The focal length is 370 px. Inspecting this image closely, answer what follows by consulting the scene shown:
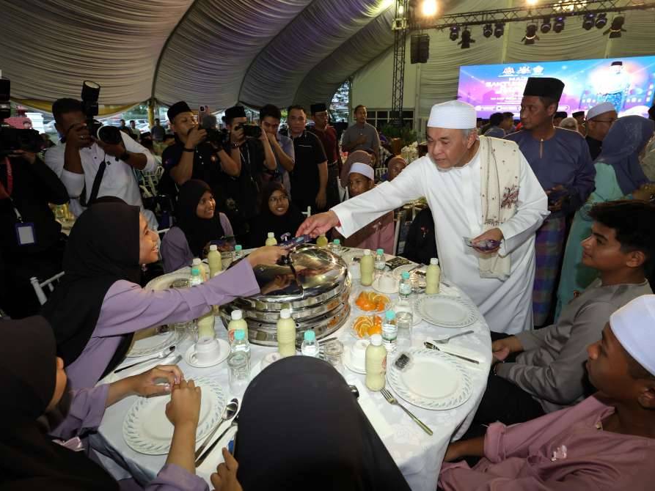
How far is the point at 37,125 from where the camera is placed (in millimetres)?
8233

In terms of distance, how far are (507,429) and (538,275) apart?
2.19 metres

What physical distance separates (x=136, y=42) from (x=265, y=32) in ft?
15.0

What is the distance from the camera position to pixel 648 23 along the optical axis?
13.0m

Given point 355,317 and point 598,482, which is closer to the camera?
point 598,482

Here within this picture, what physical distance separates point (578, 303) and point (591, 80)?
15.7m

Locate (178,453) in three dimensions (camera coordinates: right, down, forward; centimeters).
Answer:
(-43, 61, 107)

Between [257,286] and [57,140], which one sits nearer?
[257,286]

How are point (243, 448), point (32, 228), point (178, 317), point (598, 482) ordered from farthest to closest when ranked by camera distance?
point (32, 228), point (178, 317), point (598, 482), point (243, 448)

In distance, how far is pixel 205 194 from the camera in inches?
122

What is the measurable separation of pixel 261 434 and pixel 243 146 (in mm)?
3860

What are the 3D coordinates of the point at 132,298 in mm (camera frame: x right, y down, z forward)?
(-830, 226, 1556)

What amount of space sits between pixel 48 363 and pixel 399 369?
1167 millimetres

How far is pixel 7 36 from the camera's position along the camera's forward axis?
6401mm

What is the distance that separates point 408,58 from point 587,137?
15.5m

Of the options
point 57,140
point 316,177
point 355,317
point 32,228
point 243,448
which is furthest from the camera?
point 57,140

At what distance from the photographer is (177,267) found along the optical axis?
3078mm

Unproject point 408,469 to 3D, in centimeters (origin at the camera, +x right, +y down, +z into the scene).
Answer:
(25, 69, 115)

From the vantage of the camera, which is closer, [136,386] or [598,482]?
[598,482]

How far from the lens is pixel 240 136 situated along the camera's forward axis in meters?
3.84

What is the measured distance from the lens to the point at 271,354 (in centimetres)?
158

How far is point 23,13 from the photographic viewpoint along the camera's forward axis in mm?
6263

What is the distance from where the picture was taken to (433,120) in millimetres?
2379
